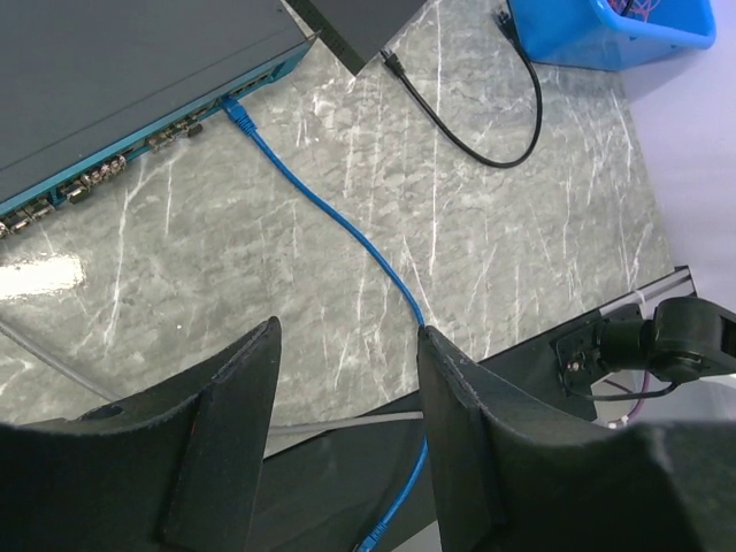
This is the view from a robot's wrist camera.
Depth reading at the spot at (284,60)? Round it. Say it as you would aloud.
Thirty-seven centimetres

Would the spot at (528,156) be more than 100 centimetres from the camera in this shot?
Nope

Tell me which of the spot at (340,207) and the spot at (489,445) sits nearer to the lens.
The spot at (489,445)

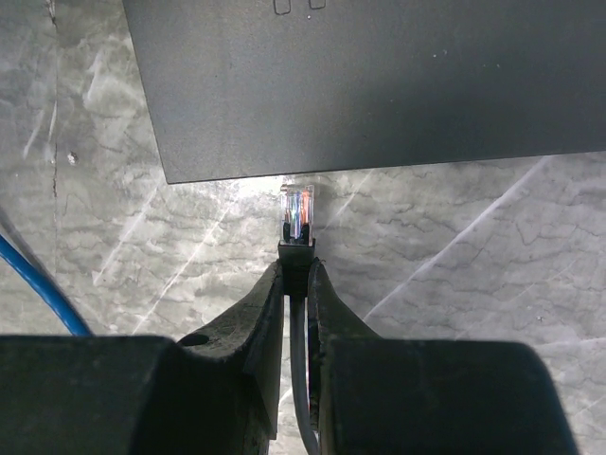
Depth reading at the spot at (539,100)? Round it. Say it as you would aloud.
Twelve centimetres

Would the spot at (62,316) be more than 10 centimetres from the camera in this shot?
Yep

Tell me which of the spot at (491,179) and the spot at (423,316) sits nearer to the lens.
The spot at (491,179)

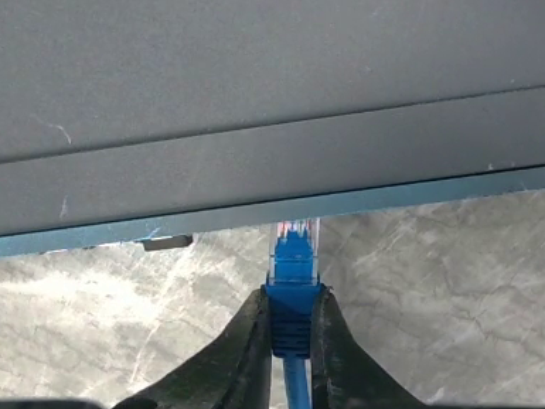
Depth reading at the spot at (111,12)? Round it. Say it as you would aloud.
Eleven centimetres

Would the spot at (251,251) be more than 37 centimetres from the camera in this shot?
Nope

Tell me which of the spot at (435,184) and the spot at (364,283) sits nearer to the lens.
The spot at (435,184)

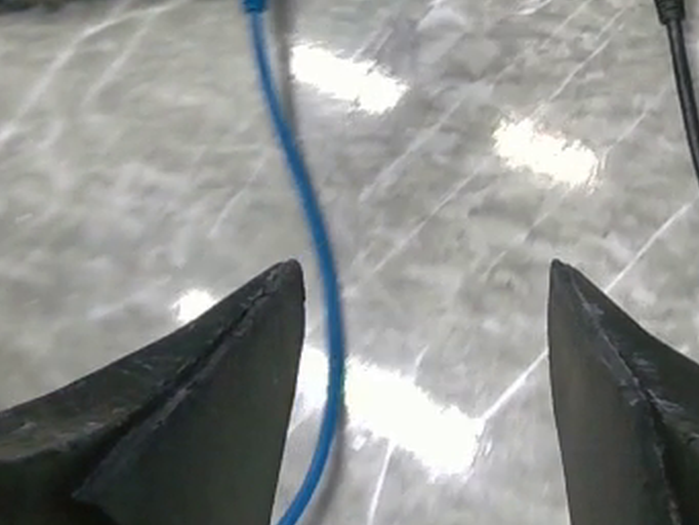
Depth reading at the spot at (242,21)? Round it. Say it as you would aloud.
Forty centimetres

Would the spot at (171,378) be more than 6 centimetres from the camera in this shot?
Yep

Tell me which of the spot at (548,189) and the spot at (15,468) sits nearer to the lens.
The spot at (15,468)

